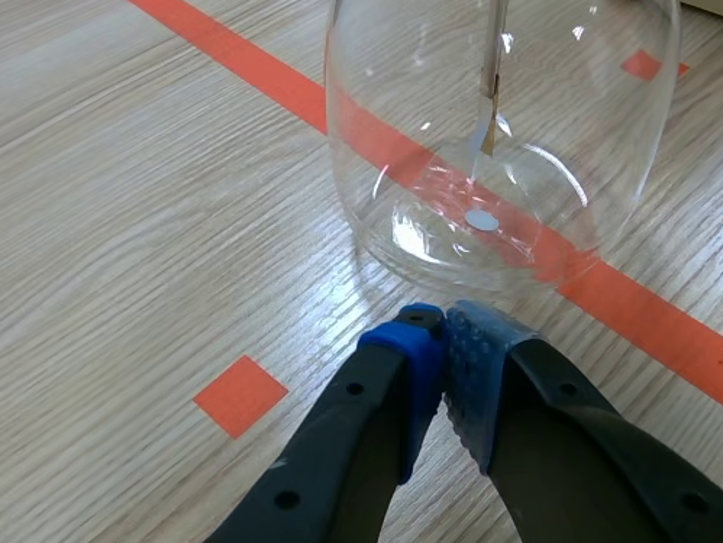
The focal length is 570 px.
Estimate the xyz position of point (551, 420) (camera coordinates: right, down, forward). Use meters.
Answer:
(0.035, 0.028, 0.102)

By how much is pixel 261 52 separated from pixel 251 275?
0.134 m

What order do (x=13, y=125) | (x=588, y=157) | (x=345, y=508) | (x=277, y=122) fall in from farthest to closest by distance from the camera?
(x=13, y=125), (x=277, y=122), (x=588, y=157), (x=345, y=508)

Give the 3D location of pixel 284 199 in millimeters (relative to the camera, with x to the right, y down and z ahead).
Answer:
(-28, -26, 214)

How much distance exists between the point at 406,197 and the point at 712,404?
11.6 cm

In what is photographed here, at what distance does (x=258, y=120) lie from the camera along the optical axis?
24.4cm

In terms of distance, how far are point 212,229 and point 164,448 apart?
0.267ft

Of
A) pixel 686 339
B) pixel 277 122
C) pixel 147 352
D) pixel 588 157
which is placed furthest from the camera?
pixel 277 122

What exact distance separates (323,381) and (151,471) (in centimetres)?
5.2

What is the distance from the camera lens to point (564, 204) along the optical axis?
19.4 centimetres

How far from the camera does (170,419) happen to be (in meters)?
0.164

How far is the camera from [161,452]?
0.517 feet

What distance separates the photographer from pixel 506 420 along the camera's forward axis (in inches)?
4.84

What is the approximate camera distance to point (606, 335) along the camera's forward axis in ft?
0.535

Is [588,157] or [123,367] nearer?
[123,367]

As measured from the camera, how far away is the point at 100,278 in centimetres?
20.0

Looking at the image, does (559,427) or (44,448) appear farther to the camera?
(44,448)

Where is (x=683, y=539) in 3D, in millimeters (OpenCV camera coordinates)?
(42, 35, 70)

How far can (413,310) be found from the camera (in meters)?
0.151

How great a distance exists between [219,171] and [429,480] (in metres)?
0.144

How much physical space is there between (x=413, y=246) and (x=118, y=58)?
0.624 feet

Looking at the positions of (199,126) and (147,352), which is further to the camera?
(199,126)

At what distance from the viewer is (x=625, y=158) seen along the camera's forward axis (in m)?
0.206
